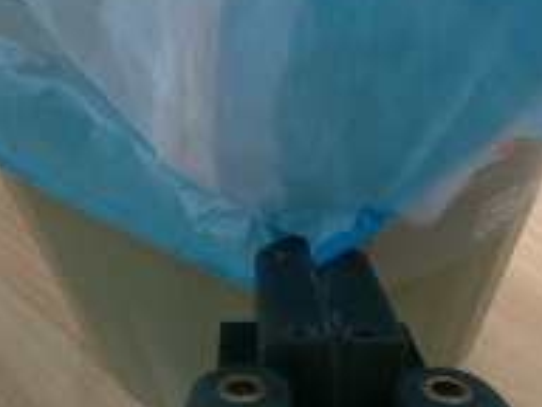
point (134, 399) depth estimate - 0.210 meters.
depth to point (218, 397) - 0.067 meters.
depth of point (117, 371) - 0.209 meters.
